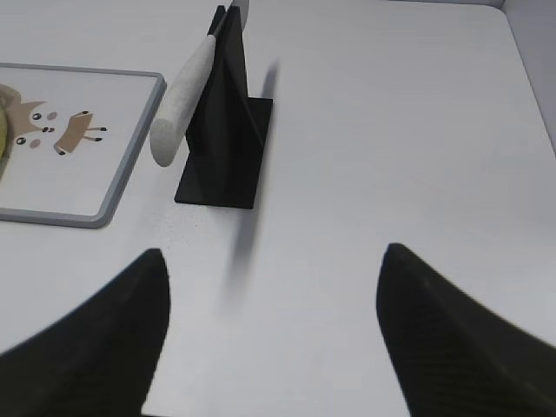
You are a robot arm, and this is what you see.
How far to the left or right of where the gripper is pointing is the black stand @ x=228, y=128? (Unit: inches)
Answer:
left 1.5 in
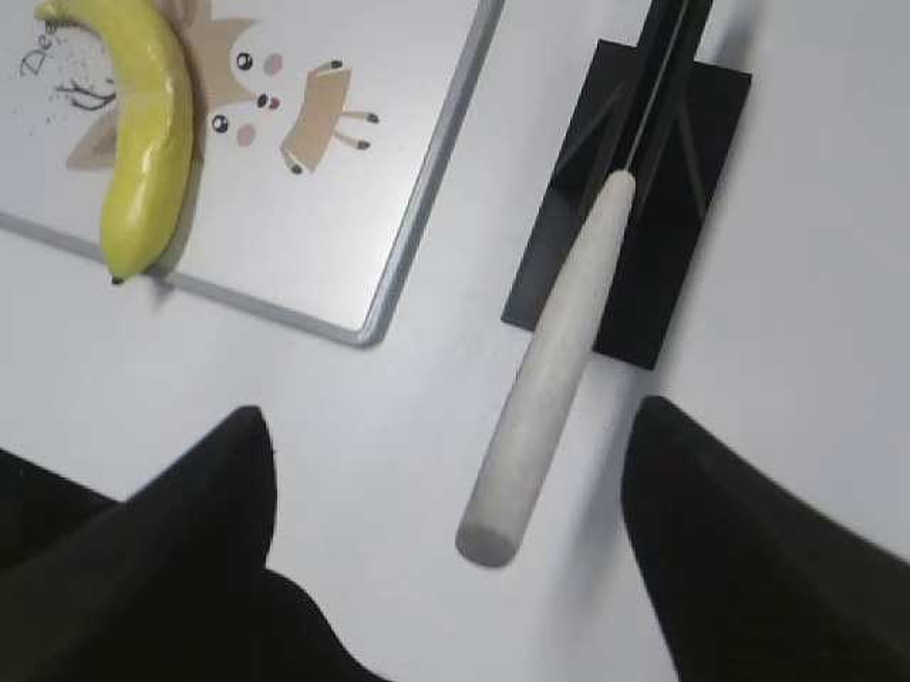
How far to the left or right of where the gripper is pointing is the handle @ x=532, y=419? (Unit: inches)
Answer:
right 0.9 in
